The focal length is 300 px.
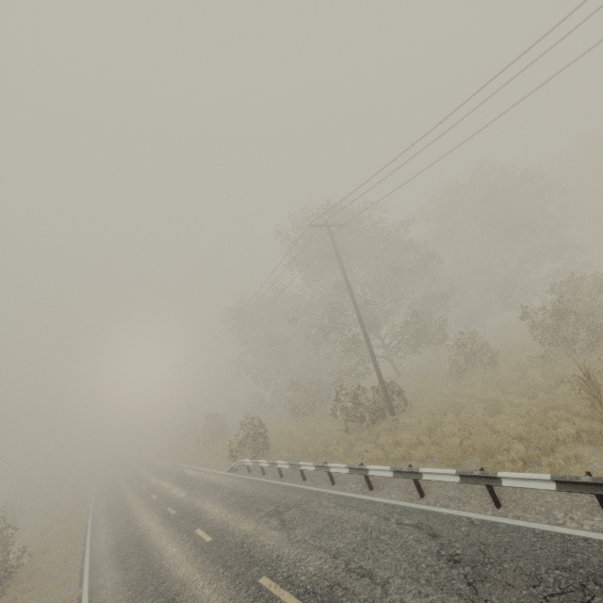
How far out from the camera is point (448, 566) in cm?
554

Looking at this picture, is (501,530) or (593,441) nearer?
(501,530)

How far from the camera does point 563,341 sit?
49.2 feet

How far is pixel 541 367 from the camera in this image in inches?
574

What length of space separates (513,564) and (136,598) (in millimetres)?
10052

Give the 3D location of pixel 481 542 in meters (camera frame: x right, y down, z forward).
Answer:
(3.49, 4.65, 5.82)

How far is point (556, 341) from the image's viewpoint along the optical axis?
592 inches

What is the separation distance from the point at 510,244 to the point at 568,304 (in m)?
14.9

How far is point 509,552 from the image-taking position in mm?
5355

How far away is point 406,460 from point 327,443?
6.71 m

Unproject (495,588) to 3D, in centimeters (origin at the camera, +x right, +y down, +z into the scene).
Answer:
(307, 455, 479)

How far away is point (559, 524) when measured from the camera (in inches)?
226

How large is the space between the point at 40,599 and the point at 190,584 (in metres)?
9.20

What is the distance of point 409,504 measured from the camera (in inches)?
317

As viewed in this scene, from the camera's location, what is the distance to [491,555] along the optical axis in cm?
544

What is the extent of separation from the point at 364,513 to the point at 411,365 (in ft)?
87.8

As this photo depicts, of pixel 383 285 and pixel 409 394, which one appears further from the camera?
pixel 383 285

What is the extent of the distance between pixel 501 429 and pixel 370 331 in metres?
14.0

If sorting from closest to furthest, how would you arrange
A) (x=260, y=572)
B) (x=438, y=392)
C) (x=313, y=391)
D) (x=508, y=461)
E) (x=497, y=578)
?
(x=497, y=578) < (x=260, y=572) < (x=508, y=461) < (x=438, y=392) < (x=313, y=391)

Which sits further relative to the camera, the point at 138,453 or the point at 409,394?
the point at 138,453

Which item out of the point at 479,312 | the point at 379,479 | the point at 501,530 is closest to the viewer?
the point at 501,530

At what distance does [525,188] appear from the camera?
1133 inches
